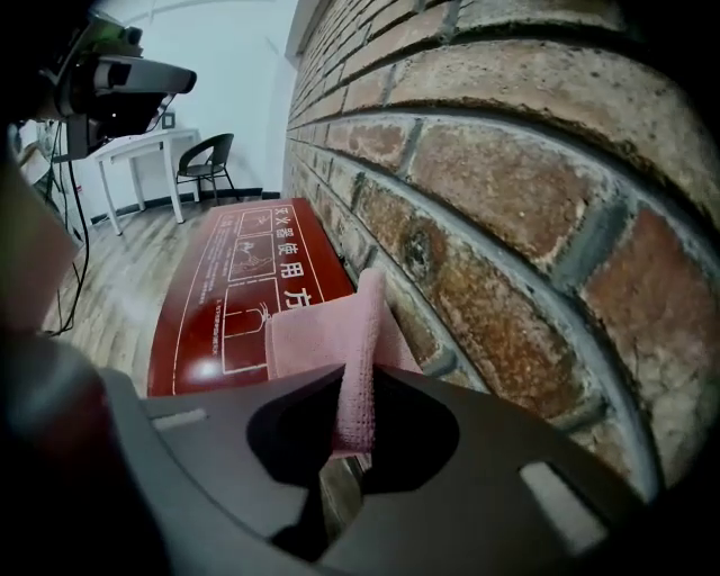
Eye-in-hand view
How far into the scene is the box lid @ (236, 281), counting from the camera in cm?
roughly 14.0 cm
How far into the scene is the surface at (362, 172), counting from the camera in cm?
roughly 16.3 cm
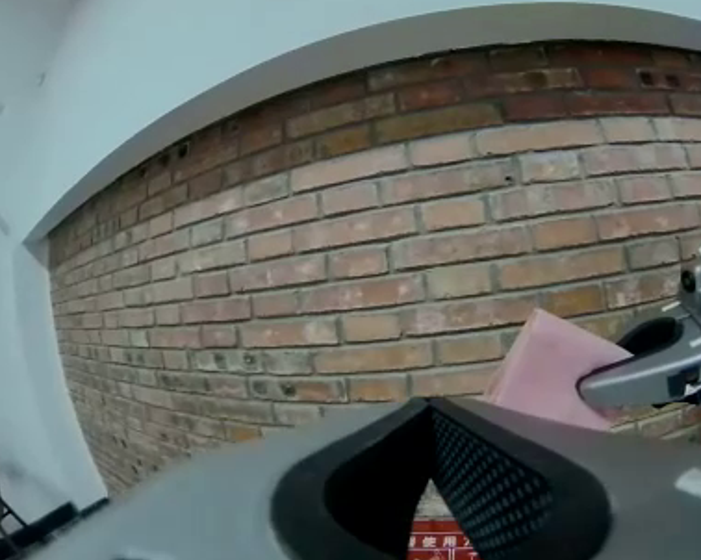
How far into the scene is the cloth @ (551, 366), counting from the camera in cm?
roughly 16.7 cm
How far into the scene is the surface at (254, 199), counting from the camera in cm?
roughly 58.5 cm
